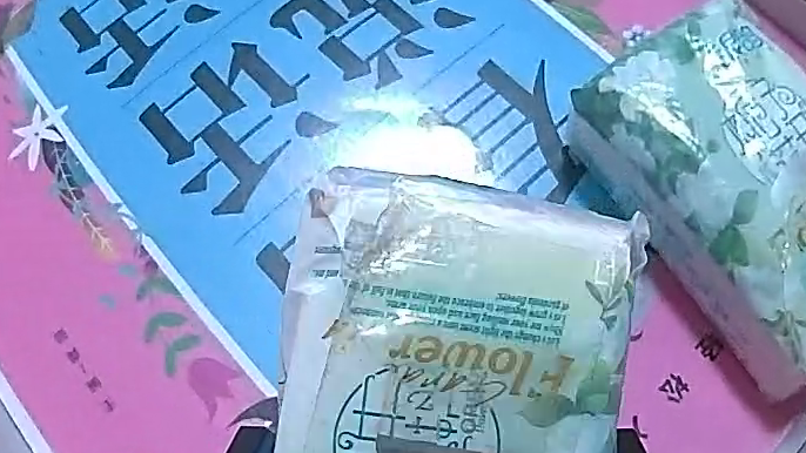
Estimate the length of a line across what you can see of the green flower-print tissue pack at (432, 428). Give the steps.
Physical span ≈ 5.0 cm
Opposite edges: (280, 411), (611, 449)
Span in the image = sqrt((611 - 280)^2 + (449 - 411)^2) = 333 px
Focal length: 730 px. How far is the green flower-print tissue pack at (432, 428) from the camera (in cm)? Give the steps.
Distance = focal length * physical span / span in the image = 730 * 5.0 / 333 = 11.0 cm
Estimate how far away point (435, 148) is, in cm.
16.5
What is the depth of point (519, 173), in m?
0.163
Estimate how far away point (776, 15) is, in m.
0.179
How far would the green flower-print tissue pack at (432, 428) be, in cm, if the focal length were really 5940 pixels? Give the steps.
Distance = focal length * physical span / span in the image = 5940 * 5.0 / 333 = 89.2 cm
